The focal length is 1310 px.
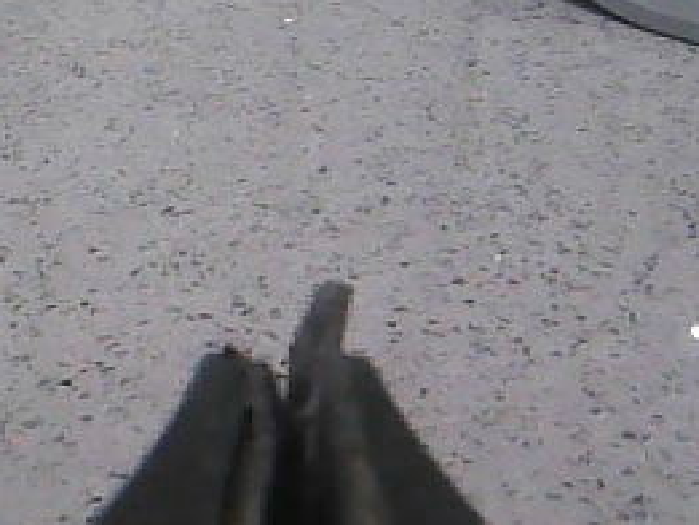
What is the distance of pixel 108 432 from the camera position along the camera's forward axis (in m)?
0.229

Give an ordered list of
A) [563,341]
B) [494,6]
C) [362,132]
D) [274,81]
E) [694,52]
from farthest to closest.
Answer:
1. [494,6]
2. [694,52]
3. [274,81]
4. [362,132]
5. [563,341]

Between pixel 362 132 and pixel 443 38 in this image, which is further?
pixel 443 38

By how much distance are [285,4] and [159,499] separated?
1.086 ft

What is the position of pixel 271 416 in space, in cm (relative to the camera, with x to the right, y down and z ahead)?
(-0.7, 1.3, 11.3)

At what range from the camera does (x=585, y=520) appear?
217mm

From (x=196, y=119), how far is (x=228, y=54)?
44 mm

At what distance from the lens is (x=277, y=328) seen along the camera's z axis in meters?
0.258

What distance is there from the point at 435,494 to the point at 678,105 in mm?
281

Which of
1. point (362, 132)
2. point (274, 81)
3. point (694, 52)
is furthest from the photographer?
point (694, 52)

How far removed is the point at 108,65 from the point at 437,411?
16.8cm

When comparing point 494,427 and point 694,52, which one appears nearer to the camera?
point 494,427

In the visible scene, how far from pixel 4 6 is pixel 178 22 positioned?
2.16 inches

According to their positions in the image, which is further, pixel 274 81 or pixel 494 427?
pixel 274 81

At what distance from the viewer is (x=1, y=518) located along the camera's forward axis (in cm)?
21.1

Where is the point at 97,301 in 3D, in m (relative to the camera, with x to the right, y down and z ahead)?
(-0.050, 0.008, 0.262)

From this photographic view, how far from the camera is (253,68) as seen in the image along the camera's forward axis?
362 millimetres

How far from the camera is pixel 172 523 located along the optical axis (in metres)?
0.084

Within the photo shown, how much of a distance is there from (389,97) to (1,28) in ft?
0.392

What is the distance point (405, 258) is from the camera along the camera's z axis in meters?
0.282

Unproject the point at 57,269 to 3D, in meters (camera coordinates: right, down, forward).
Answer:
(-0.061, 0.001, 0.272)

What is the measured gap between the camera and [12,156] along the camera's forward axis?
1.025 feet

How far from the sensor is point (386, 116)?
1.113 ft
